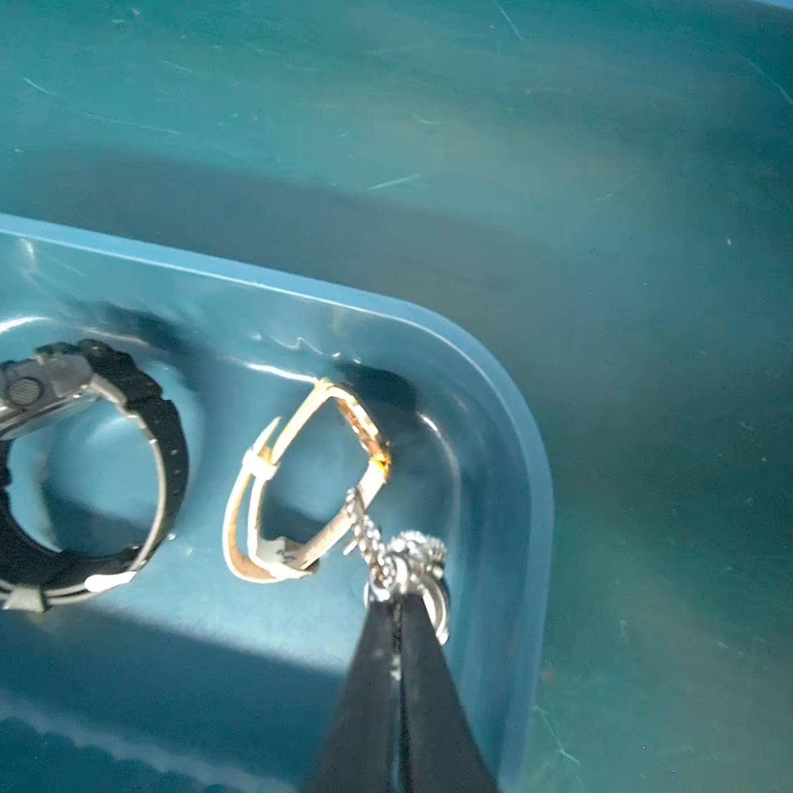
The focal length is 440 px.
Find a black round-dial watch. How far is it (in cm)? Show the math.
Pixel: (23, 394)
Edge pixels: (16, 361), (108, 589)
Span in pixels = √((108 − 16)² + (589 − 361)²) = 246 px
Real span ≈ 7.4 cm
Distance from the camera = focal length × real span ÷ span in pixels = 440 × 7.4 ÷ 246 = 13.2 cm
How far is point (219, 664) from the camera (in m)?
0.161
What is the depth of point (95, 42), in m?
0.220
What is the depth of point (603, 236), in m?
0.193
